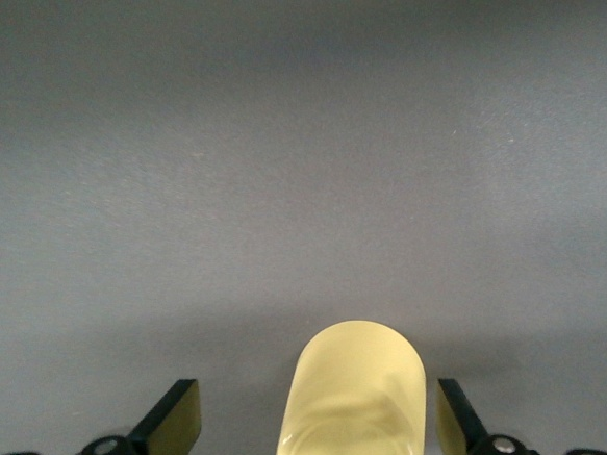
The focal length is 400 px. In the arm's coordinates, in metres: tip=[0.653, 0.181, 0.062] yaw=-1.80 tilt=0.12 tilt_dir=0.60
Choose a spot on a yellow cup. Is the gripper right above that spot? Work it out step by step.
Yellow cup: at (350, 445)
Where the gripper would land: (309, 397)
Offset right in the picture ≈ 0.017 m
Offset up in the picture ≈ -0.013 m
Picture right, in the arm's axes = (cos(yaw), sin(yaw)) = (cos(-1.80), sin(-1.80)) = (-0.227, -0.974)
Picture up, in the arm's axes = (-sin(yaw), cos(yaw)) = (0.974, -0.227)
Move = offset right × picture right + offset up × picture up = 0.017 × (-0.227, -0.974) + (-0.013) × (0.974, -0.227) = (-0.017, -0.014) m
Goal = tip + move = (0.653, 0.181) + (-0.017, -0.014) = (0.636, 0.167) m
Length of the move = √((-0.017)² + (-0.014)²) = 0.022 m
Lined up (within 0.02 m)? 0.022 ≥ 0.02, so no
